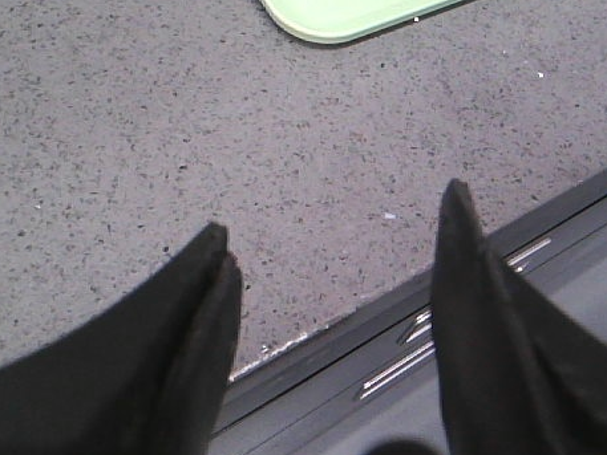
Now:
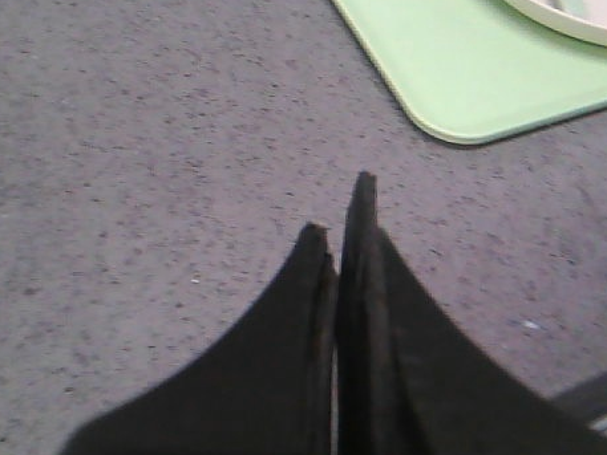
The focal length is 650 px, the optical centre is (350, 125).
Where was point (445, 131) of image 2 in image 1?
[310, 32]
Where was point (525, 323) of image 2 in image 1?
[384, 214]
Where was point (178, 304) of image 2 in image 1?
[20, 232]
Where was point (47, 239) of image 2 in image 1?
out of view
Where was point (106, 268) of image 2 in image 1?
out of view
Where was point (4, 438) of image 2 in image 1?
out of view
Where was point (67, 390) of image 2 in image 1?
out of view
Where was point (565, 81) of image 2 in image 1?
out of view
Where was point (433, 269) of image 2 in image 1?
[296, 172]
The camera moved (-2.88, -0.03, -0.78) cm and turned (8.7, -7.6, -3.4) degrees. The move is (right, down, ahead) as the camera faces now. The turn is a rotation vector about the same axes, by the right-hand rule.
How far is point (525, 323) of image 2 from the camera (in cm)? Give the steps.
Match in image 1: (384, 214)
Lens distortion: small
Corrected for the turn = (384, 214) rotated by (-8.7, 7.6, 3.4) degrees = (466, 324)
Parallax in x = 466 - 525 = -59 px
Pixels from centre = 466 - 350 = 116 px
Depth = (focal length * move right - pixels from centre * move ahead) / parallax = (650 * (-2.88) - 116 * (-0.78)) / (-59) = (-1872 - (-90.48)) / (-59) = -1781.52 / (-59) = 30.2 cm
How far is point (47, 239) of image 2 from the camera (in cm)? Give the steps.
Match in image 1: out of view, so can't triangulate
Estimated depth ≈ 31.7 cm
